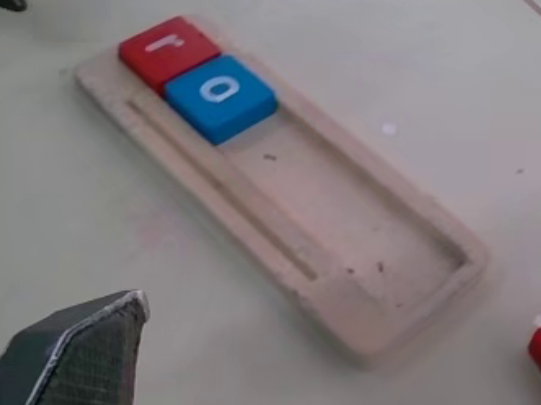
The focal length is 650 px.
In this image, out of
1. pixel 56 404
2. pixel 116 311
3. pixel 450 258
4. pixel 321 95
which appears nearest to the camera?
pixel 56 404

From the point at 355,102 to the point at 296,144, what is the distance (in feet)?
0.111

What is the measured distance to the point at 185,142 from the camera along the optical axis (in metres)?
0.244

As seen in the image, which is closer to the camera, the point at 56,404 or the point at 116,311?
the point at 56,404

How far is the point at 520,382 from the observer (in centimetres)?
18.1

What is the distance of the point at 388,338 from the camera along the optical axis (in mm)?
193

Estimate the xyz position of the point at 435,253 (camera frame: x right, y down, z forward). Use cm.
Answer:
(5.6, 1.7, 21.5)

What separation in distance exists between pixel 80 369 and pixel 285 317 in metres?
0.130

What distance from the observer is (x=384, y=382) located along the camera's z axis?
0.184 meters

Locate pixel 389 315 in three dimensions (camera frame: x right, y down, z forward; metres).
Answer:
(0.038, 0.036, 0.199)

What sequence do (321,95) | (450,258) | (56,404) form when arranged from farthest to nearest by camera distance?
(321,95) → (450,258) → (56,404)

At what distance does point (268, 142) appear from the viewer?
9.90 inches

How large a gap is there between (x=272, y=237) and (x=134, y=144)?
0.070 meters

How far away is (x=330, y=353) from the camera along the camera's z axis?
0.191 meters

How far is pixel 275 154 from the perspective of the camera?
0.814ft

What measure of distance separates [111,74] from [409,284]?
147 mm

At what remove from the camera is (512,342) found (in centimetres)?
18.9

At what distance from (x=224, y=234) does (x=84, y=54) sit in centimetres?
11.4

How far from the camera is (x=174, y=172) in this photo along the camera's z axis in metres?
0.241

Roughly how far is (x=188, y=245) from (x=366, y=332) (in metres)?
0.070

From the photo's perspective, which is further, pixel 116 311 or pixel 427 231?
pixel 427 231

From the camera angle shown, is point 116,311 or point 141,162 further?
point 141,162

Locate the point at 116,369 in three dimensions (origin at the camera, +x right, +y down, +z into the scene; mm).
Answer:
(-21, 23, 87)
